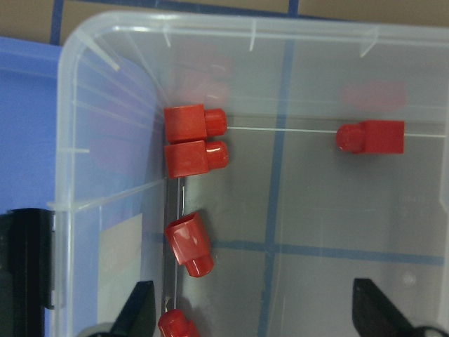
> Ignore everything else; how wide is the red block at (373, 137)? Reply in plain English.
The red block at (373, 137) has a width of 30 mm.
